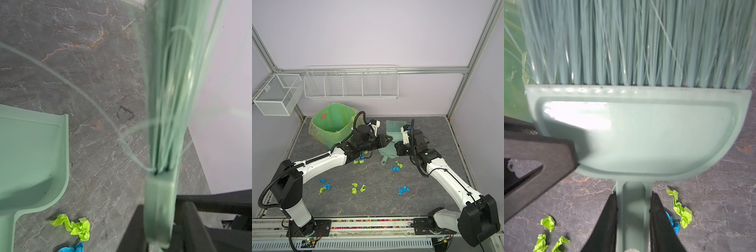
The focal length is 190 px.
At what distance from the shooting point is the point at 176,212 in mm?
127

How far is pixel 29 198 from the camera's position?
272mm

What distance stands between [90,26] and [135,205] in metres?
0.35

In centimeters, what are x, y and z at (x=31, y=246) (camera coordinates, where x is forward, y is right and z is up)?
(26.3, -10.5, -12.9)

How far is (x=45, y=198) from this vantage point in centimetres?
27.7

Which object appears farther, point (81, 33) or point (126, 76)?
point (126, 76)

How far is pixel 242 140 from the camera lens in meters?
0.52

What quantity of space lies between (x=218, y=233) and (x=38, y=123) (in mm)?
264

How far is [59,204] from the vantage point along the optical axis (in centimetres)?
29.2

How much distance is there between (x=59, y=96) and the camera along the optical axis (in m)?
0.33

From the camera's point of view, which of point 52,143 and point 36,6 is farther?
point 36,6

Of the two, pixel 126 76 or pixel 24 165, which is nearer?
pixel 24 165

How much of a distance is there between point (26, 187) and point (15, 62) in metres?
0.16

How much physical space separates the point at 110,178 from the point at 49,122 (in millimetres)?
130

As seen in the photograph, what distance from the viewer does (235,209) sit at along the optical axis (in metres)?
0.13

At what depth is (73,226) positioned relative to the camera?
28.7cm

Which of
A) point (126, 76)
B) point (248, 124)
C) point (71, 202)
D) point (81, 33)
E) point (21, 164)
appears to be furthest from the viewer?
point (248, 124)

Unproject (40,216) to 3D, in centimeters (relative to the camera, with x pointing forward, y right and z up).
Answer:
(27.4, -10.2, -10.3)

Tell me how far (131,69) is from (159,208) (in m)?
0.42

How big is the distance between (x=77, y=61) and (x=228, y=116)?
0.44 metres

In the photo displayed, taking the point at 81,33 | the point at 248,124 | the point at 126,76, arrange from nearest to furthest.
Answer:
the point at 81,33
the point at 126,76
the point at 248,124

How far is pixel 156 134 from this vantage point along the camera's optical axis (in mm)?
77

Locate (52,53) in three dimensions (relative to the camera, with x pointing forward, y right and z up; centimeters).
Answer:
(34.0, -12.0, 11.5)
